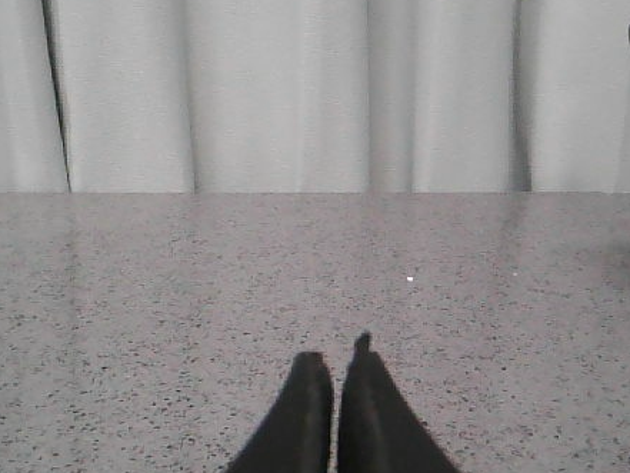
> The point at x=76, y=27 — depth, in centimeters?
57.7 cm
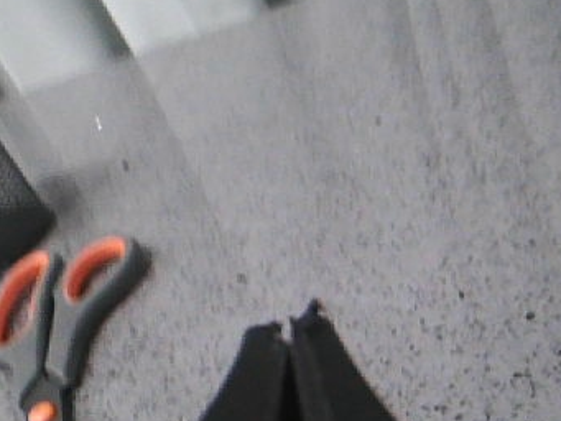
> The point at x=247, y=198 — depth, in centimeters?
39.9 cm
